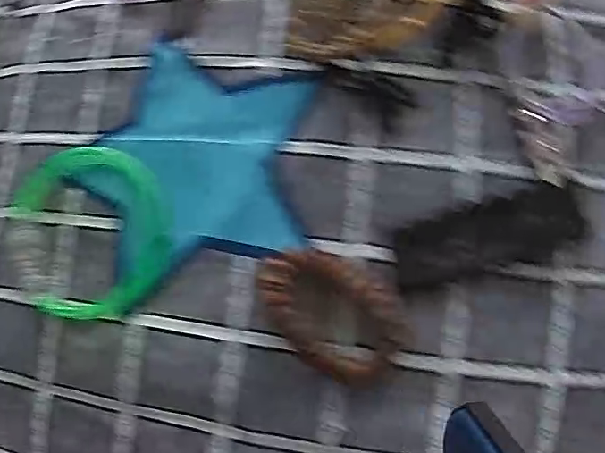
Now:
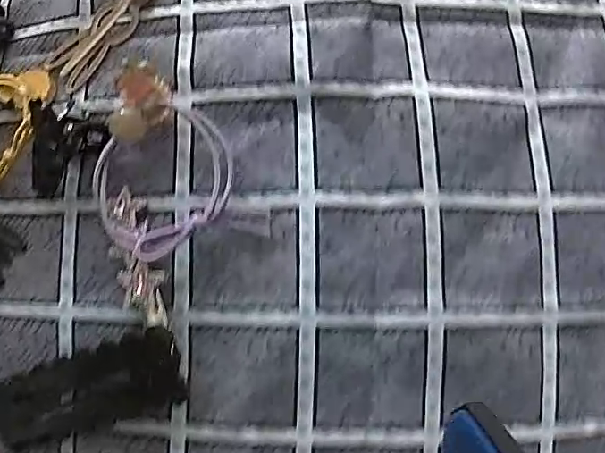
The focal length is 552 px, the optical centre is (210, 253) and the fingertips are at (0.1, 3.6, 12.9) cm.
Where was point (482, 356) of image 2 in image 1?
out of view
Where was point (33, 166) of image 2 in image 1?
[424, 39]
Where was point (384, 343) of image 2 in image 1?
out of view
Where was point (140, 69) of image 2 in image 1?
out of view
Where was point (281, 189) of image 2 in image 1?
out of view
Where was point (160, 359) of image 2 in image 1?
[571, 208]
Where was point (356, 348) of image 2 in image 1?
out of view
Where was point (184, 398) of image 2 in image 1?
[571, 246]
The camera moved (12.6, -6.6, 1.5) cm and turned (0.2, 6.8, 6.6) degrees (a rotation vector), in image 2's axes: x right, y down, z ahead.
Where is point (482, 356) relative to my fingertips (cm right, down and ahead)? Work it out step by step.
Match in image 1: out of view, so can't triangulate
Depth ≈ 16.5 cm
Right of the camera ≈ 9.0 cm
Down from the camera ≈ 3.4 cm
Offset = (right, down, depth) - fingertips = (9.0, 3.4, 16.5) - (0.1, 3.6, 12.9) = (8.9, -0.2, 3.6) cm
Would closing now pinch that exact spot? no
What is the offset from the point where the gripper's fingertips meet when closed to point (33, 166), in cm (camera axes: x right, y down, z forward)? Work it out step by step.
Match in image 1: (424, 39)
Lens distortion: too large to triangulate
Depth ≈ 19.6 cm
Right of the camera ≈ -6.6 cm
Down from the camera ≈ -3.2 cm
Offset = (right, down, depth) - fingertips = (-6.6, -3.2, 19.6) - (0.1, 3.6, 12.9) = (-6.7, -6.8, 6.7) cm
Would closing now pinch that exact spot? no
